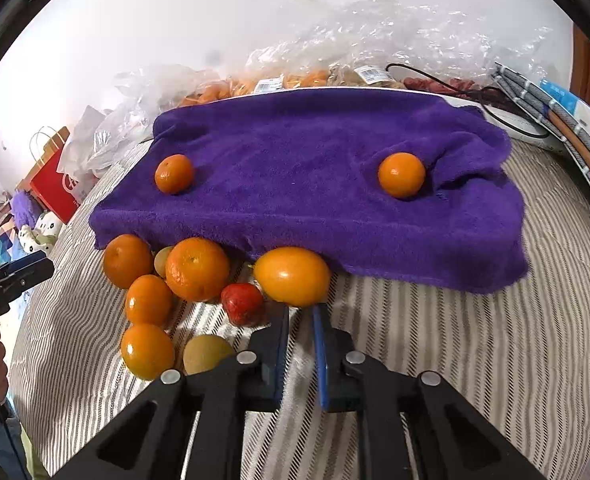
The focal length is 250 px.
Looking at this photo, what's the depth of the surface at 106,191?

12.0 inches.

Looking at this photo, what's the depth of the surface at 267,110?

10.8 inches.

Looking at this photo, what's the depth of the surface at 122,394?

4.3 inches.

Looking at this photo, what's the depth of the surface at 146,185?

8.8 inches.

